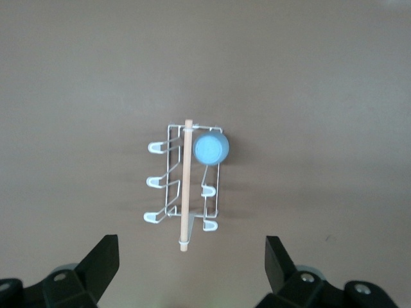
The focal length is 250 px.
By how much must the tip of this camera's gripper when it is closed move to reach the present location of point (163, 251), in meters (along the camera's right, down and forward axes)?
(-0.106, 0.194, 0.503)

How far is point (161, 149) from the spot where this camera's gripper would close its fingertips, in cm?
33.7

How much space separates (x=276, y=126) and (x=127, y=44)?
41.6 centimetres

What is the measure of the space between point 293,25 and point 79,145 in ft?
1.988

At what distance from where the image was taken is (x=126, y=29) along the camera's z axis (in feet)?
1.959

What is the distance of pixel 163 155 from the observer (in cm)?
63.3

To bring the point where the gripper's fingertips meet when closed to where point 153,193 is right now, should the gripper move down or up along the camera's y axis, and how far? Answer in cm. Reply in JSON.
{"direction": "down", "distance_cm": 3.3}

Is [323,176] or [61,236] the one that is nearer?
[323,176]

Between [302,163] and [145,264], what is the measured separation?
1.614 feet

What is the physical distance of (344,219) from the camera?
2.098ft

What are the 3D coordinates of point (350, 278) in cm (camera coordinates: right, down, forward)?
(38.4, 32.5, 66.0)

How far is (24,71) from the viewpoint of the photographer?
61.7 cm

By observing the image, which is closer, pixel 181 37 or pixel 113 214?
pixel 181 37

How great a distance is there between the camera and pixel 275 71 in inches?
23.56

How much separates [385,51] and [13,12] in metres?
0.896

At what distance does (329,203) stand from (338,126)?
0.645ft

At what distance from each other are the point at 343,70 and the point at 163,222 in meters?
0.587

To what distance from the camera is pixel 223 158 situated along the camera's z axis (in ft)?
1.595

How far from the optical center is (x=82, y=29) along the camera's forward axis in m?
0.600

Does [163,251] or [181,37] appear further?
[163,251]

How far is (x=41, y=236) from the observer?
67.2 cm

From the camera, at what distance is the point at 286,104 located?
0.608 m

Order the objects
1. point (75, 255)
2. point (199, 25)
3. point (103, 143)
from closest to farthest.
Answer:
point (199, 25) < point (103, 143) < point (75, 255)

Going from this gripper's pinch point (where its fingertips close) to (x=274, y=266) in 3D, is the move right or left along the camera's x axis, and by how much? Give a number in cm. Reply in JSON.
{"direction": "right", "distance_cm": 4.6}

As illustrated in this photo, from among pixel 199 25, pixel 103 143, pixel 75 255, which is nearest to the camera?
pixel 199 25

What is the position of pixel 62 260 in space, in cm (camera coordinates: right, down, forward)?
(-39.9, 28.7, 68.0)

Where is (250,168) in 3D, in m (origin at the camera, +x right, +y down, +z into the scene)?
(0.109, 0.030, 0.631)
